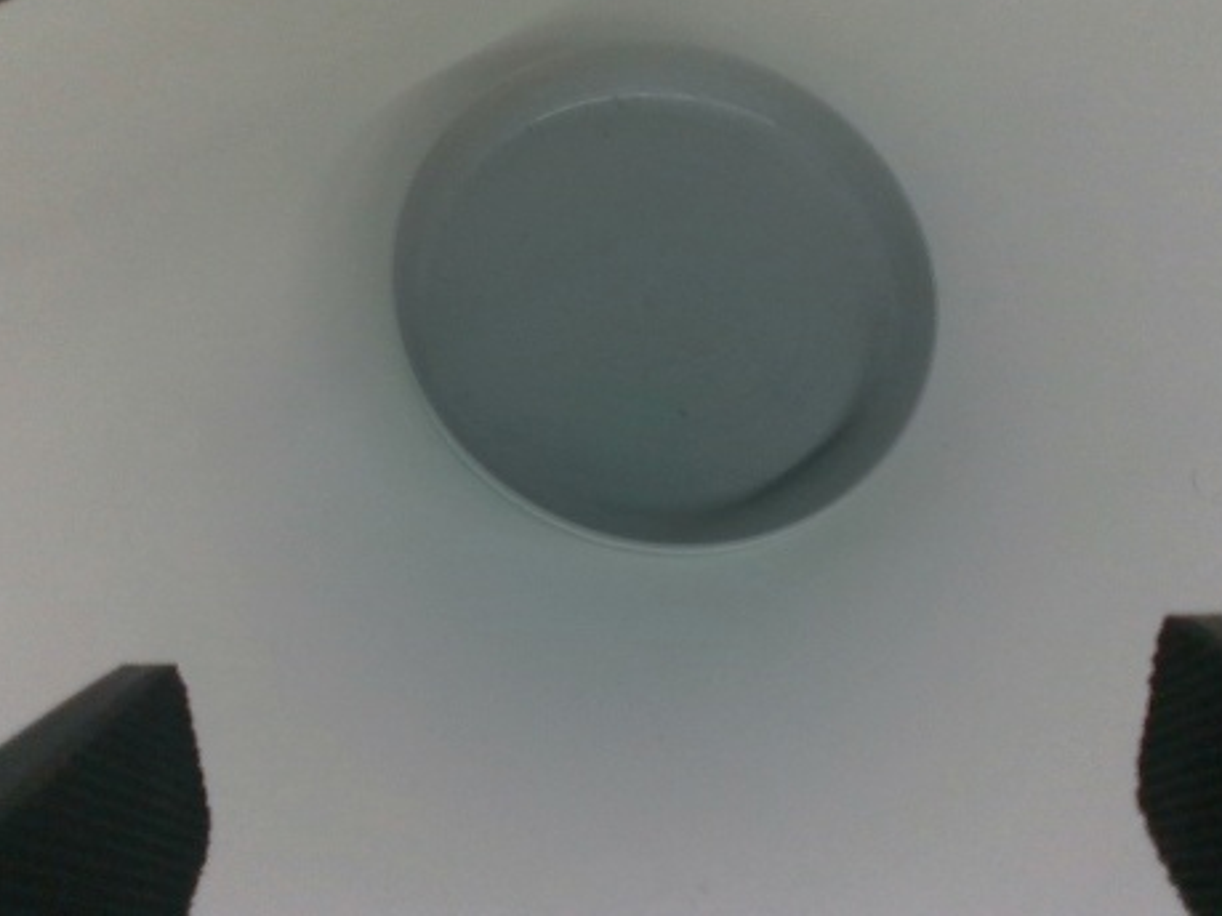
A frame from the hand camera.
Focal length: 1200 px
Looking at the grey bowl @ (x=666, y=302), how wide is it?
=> approximately 19.0cm
